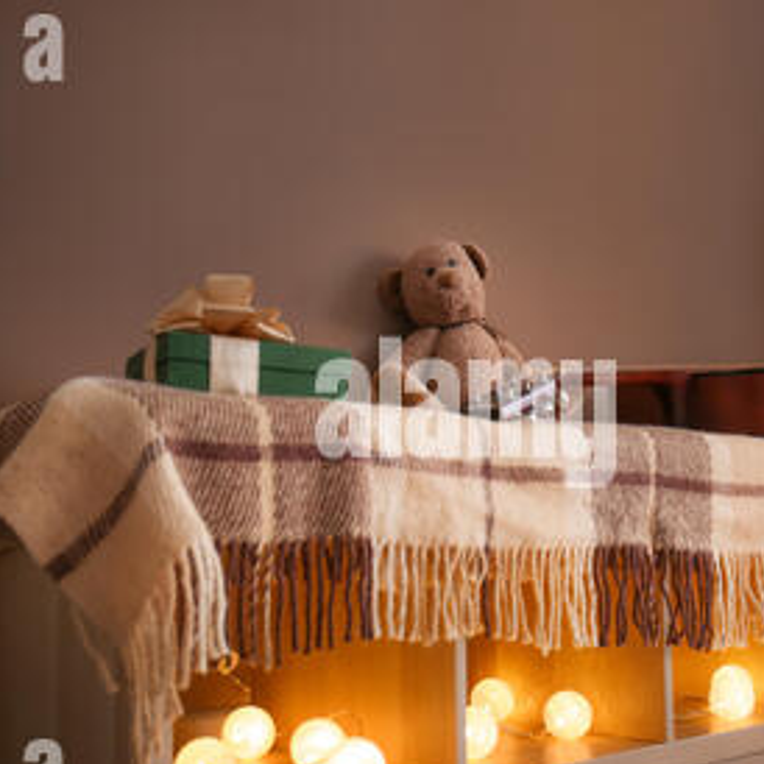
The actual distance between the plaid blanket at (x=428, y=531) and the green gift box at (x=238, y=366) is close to 0.28 m.
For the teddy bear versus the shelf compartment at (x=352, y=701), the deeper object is the teddy bear.
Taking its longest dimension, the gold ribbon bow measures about 0.15 m.
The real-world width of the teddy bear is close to 0.18 m.
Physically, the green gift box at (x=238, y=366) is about 0.23 m in length.
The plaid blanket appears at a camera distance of 1.58 m.
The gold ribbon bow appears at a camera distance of 1.72 m.
